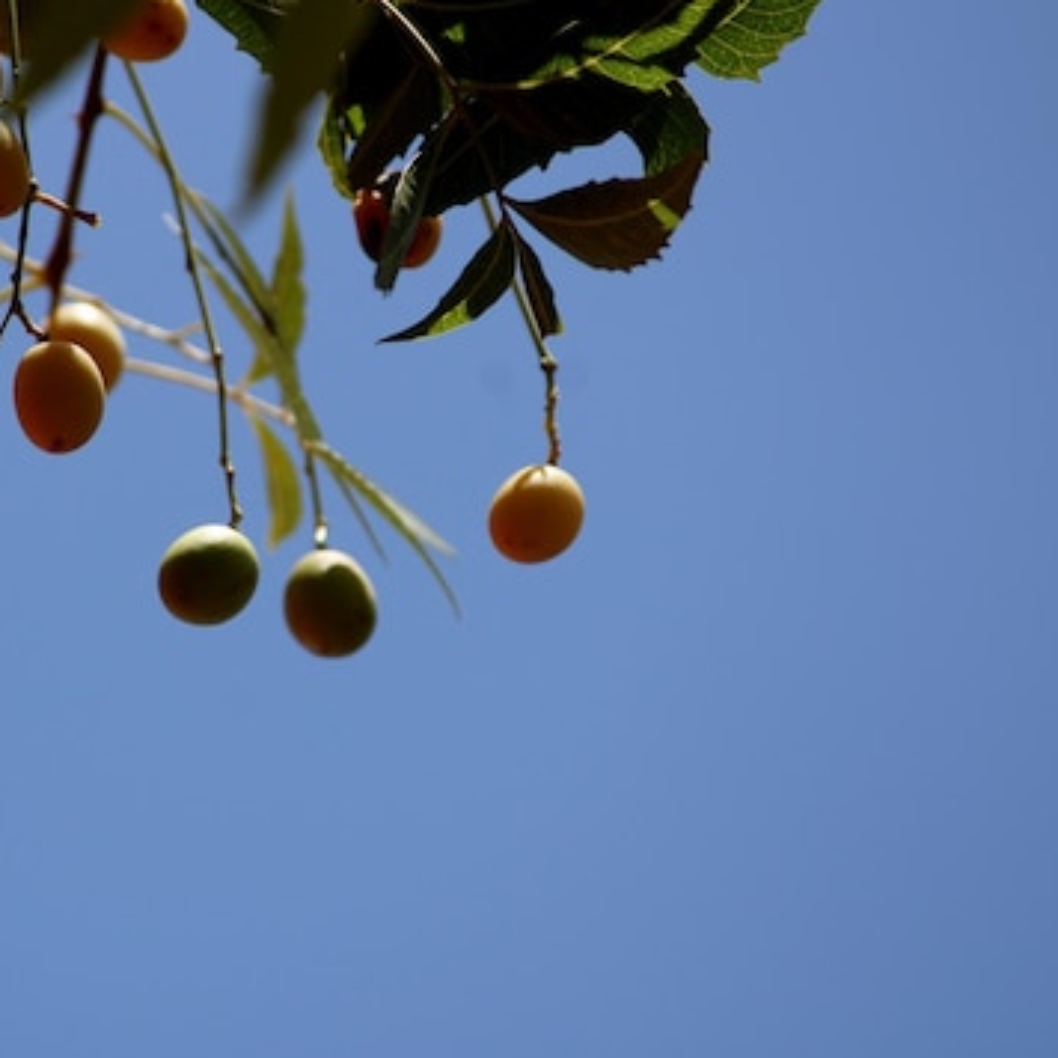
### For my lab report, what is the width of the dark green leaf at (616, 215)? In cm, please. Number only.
1.2

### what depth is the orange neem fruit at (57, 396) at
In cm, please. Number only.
36.6

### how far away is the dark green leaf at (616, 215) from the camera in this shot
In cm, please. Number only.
37.2

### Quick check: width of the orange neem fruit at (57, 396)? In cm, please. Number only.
1.2

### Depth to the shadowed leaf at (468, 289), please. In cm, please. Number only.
37.0

